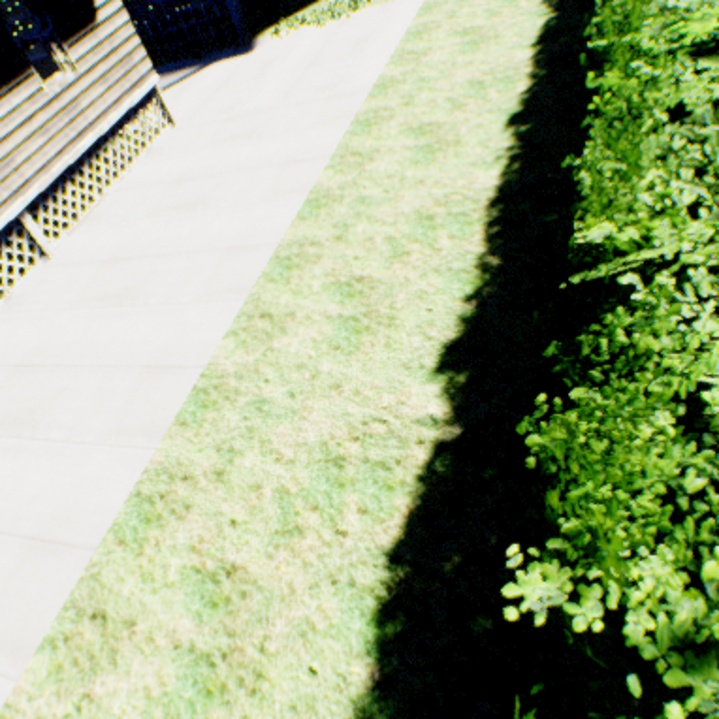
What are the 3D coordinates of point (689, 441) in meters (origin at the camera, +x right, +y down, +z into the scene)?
(1.35, 0.35, 2.53)

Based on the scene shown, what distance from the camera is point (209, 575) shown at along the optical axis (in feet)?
16.6

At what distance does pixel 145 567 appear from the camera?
17.5 ft

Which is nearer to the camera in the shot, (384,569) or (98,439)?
(384,569)

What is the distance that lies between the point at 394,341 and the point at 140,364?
3412mm

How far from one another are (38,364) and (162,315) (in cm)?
197

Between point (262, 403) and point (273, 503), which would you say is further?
point (262, 403)

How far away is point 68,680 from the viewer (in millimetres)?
4685

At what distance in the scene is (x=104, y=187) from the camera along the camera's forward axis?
12266 mm

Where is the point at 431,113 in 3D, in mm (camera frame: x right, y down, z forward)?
(1169, -4054, 10555)

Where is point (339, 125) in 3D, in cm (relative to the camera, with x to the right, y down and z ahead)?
(-41, -421, 1139)

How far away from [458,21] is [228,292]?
29.1 ft

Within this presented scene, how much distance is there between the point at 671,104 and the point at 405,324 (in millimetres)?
3218

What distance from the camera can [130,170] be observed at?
1293 centimetres

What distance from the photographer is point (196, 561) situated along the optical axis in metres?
5.21

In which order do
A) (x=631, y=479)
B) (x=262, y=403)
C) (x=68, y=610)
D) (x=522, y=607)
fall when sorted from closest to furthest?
(x=522, y=607) < (x=631, y=479) < (x=68, y=610) < (x=262, y=403)

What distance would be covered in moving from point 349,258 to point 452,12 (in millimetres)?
8859

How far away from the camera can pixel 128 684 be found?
4526 millimetres

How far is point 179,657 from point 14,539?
2.70 m

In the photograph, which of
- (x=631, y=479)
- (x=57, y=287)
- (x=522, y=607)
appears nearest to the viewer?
(x=522, y=607)

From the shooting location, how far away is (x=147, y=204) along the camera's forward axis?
37.6 ft

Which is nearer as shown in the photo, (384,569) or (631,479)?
(631,479)

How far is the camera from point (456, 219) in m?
8.03
